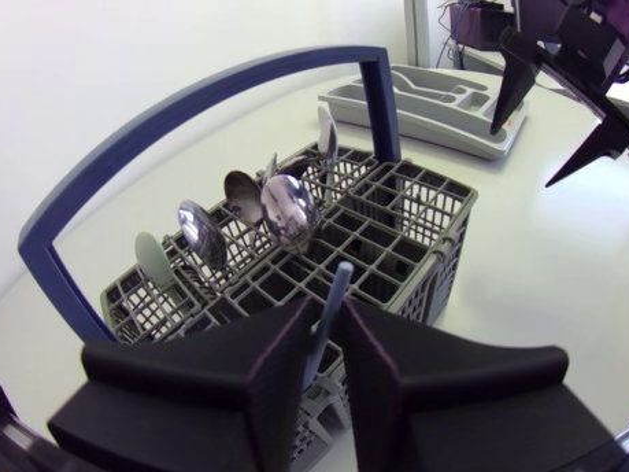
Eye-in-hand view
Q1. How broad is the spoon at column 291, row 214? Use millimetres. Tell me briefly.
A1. The spoon at column 291, row 214: about 27 millimetres.

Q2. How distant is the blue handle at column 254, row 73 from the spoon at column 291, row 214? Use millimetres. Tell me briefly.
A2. I'd say 71 millimetres.

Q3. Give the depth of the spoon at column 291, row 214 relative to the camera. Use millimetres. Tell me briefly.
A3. Somewhere near 154 millimetres.

